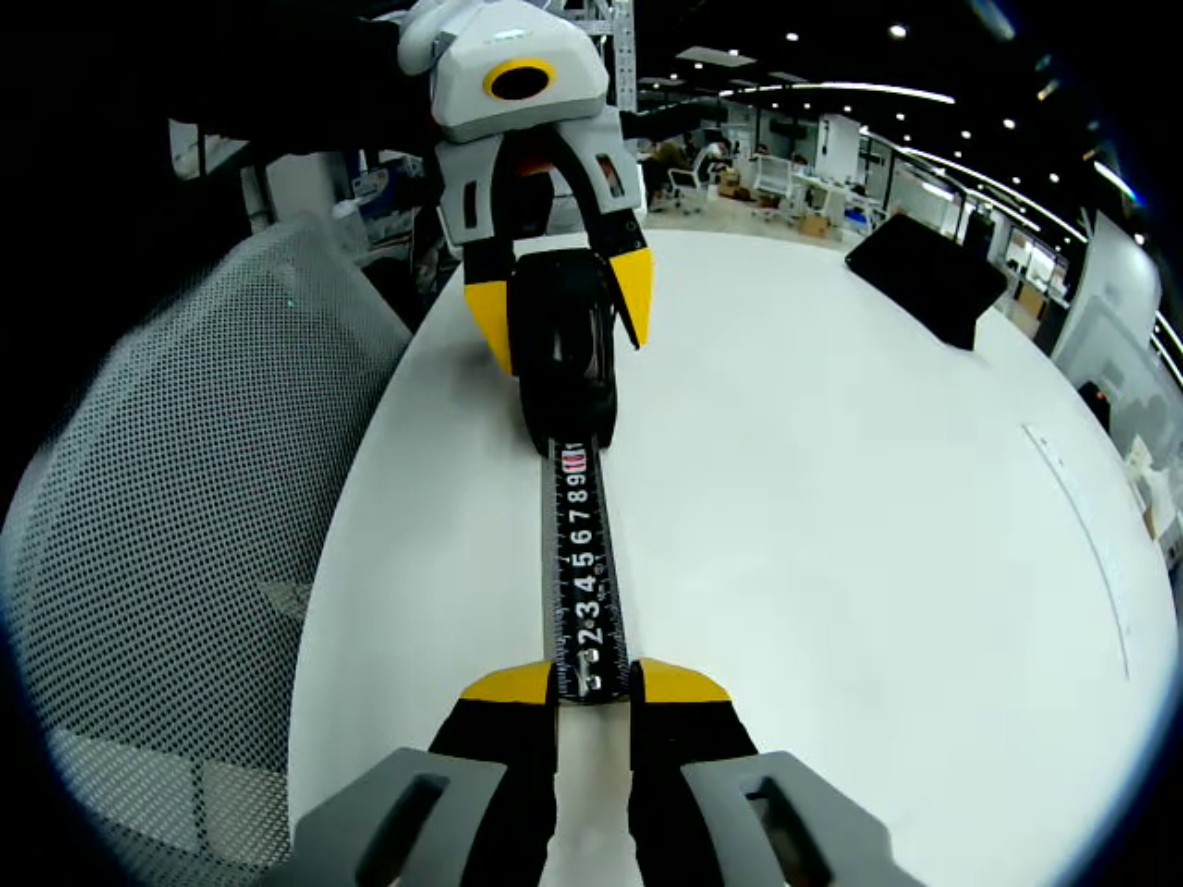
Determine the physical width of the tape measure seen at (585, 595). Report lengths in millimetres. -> Roughly 23 millimetres.
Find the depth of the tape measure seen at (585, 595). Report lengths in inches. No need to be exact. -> Roughly 5 inches from the viewpoint.
